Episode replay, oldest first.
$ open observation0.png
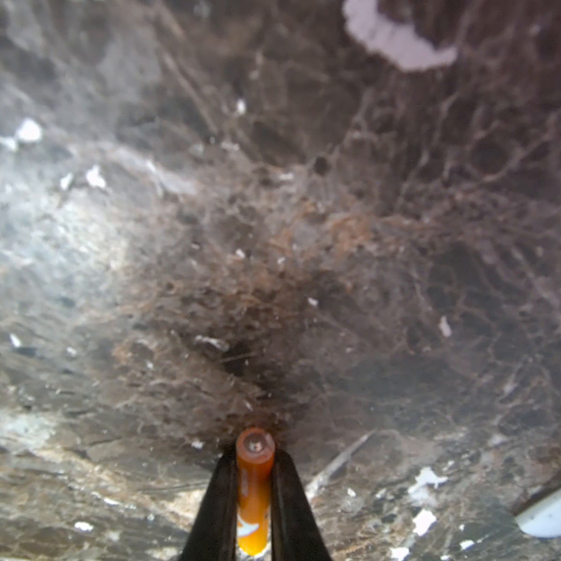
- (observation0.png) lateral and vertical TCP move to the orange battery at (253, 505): Right 2 mm and down 2 mm
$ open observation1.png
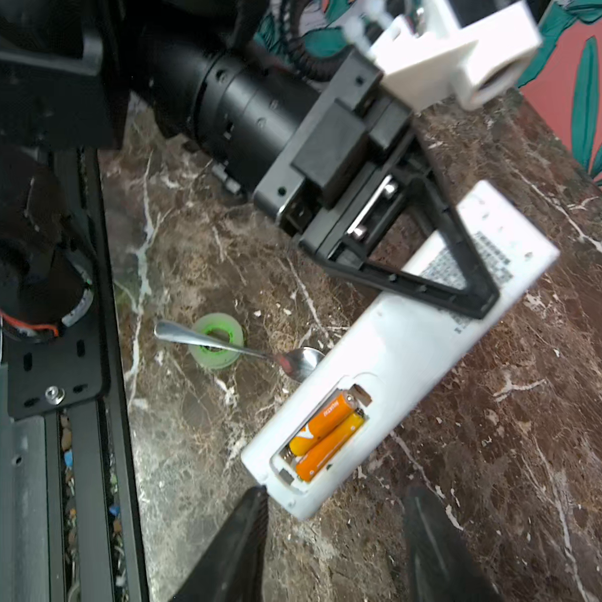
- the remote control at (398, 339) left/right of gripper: Right
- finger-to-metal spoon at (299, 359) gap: 233 mm
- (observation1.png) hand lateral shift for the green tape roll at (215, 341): Left 108 mm
